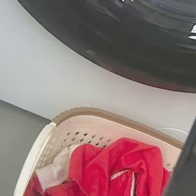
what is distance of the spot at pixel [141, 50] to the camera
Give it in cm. Approx. 42.4 centimeters
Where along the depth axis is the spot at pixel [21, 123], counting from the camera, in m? Approx. 0.625 meters
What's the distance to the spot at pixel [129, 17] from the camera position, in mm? Approx. 411 millimeters
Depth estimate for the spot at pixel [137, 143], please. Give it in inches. Approx. 19.9 inches
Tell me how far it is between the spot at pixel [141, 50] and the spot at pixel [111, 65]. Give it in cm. Approx. 4.7 centimeters
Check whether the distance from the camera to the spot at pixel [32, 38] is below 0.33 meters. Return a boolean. False
